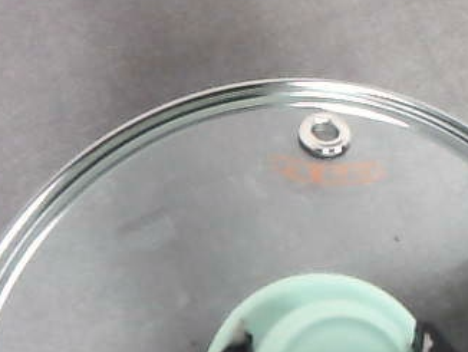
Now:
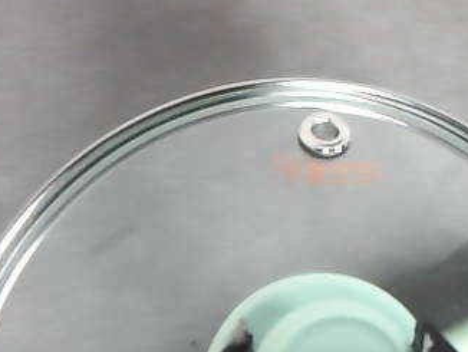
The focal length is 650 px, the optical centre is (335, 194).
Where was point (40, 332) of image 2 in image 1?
[123, 335]
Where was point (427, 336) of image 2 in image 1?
on the gripper
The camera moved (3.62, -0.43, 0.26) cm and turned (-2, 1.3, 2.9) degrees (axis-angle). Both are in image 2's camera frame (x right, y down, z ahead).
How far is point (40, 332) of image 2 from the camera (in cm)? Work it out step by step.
Match in image 1: (123, 335)
Lens distortion: small
With the camera's turn undone = (123, 335) rotated by (2, -1.3, -2.9) degrees = (115, 323)
Parallax in x = 115 − 40 = 75 px
Pixels from centre = 115 − 335 = -220 px
Depth = (focal length × move right − pixels from centre × move ahead) / parallax = (650 × 3.62 − (-220) × 0.26) / 75 = (2353 − (-57.2)) / 75 = 2410.2 / 75 = 32.1 cm
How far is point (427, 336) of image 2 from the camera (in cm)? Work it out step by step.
Match in image 1: it moves with the camera, so can't triangulate
Depth by eye ≈ 11.3 cm
